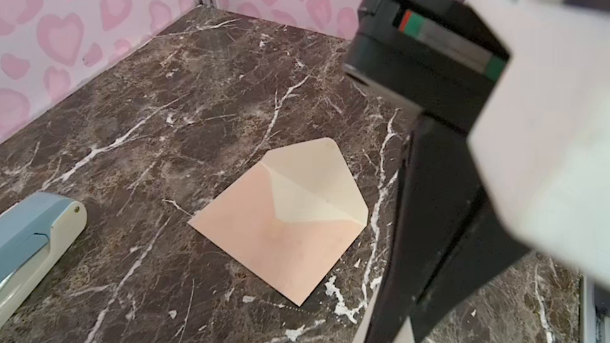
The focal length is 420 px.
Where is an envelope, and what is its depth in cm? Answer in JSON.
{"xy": [286, 224], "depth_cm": 46.7}
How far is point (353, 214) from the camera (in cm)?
47.6
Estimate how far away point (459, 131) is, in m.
0.107
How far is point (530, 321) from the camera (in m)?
0.396
